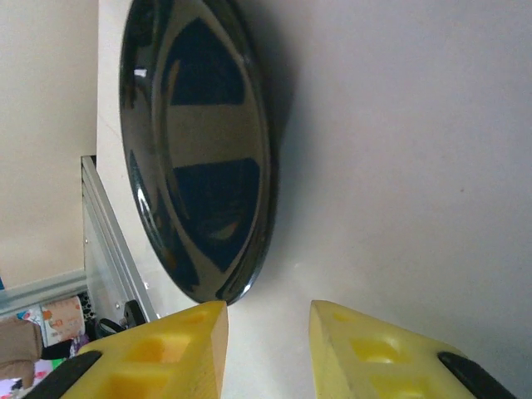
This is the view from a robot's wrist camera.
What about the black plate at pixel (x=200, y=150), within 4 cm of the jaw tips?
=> nope
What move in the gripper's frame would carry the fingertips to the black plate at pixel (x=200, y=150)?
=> left: 3.1 cm, up: 2.6 cm and forward: 7.2 cm
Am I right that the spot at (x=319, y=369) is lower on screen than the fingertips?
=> yep
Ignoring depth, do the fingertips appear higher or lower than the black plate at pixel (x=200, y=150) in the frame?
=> lower
